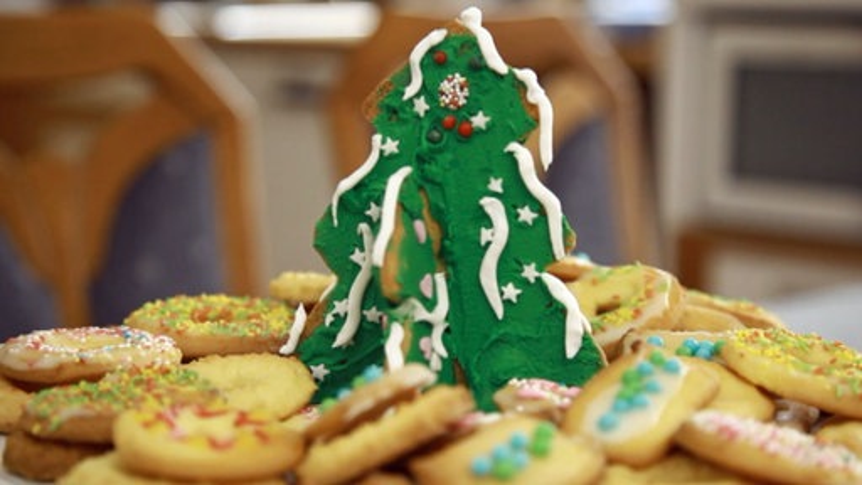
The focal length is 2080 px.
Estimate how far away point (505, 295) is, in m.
0.712
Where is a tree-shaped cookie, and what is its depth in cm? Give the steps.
Position in the image: (450, 231)
Edges: (446, 379), (463, 12)
Apparent span = √((463 − 446)² + (379 − 12)²) = 367 px
True span ≈ 12.6 cm
Depth = focal length × true span ÷ apparent span = 2080 × 12.6 ÷ 367 = 71.4 cm
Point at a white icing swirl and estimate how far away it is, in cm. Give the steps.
Position in the image: (494, 253)
Edges: (494, 197), (497, 319)
Apparent span = √((497 − 494)² + (319 − 197)²) = 122 px
True span ≈ 4.1 cm
Depth = focal length × true span ÷ apparent span = 2080 × 4.1 ÷ 122 = 69.9 cm
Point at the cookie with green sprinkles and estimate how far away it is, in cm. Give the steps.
Position in the image: (108, 401)
Edges: (19, 423), (207, 381)
Apparent span = √((207 − 19)² + (423 − 381)²) = 193 px
True span ≈ 6.2 cm
Depth = focal length × true span ÷ apparent span = 2080 × 6.2 ÷ 193 = 66.8 cm
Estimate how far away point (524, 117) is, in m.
0.707
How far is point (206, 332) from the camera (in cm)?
74.8
